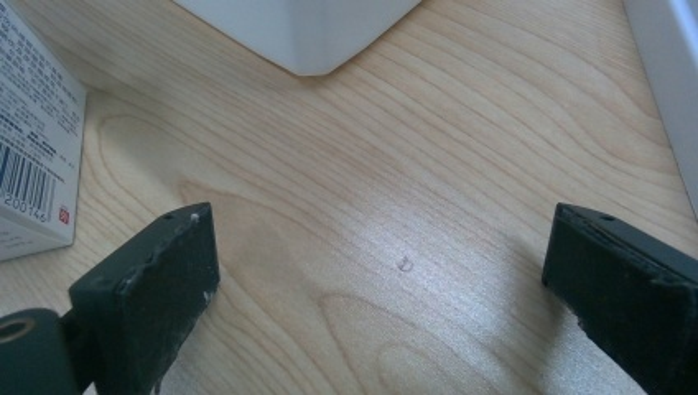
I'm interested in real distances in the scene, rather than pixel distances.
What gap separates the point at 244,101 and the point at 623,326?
0.403 ft

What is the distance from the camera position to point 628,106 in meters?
0.13

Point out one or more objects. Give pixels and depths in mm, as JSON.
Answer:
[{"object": "wooden table", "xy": [395, 165], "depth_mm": 116}]

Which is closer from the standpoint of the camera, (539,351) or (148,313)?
(148,313)

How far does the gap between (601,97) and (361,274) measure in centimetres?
10.9

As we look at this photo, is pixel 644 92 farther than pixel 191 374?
Yes

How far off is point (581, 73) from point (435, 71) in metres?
0.06

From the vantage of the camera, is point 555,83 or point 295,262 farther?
point 555,83

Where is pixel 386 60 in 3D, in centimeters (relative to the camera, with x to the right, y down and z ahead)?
(1.4, -5.3, 13.7)

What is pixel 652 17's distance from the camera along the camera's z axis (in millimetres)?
135

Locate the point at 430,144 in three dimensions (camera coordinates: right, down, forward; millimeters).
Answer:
(27, -18, 120)

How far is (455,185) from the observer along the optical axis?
0.11 m

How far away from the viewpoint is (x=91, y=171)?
116 millimetres

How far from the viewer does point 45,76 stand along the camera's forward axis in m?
0.11

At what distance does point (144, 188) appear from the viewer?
11.3 cm

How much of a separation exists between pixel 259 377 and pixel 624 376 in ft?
0.30

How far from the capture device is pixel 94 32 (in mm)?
146

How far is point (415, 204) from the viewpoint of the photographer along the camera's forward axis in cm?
11.0
